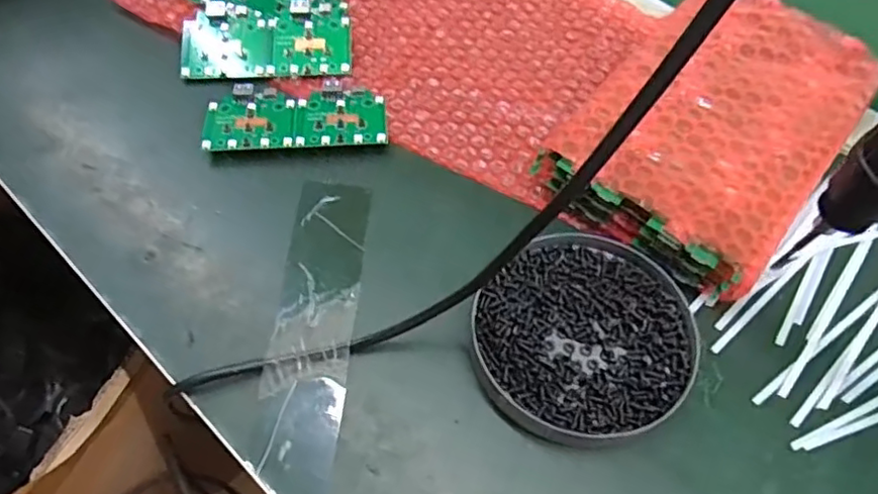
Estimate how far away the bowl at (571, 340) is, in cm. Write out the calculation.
Edge pixels: (470, 338), (699, 338)
Actual size: about 12.1 cm
Size in the image = 699 - 470 = 229 px
Focal length: about 620 px
Distance from the camera = focal length * actual size / size in the image = 620 * 12.1 / 229 = 32.8 cm
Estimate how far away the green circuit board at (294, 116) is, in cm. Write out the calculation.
Edge pixels: (203, 121), (387, 112)
Actual size: about 12.0 cm
Size in the image = sqrt((387 - 203)^2 + (121 - 112)^2) = 184 px
Distance from the camera = focal length * actual size / size in the image = 620 * 12.0 / 184 = 40.4 cm
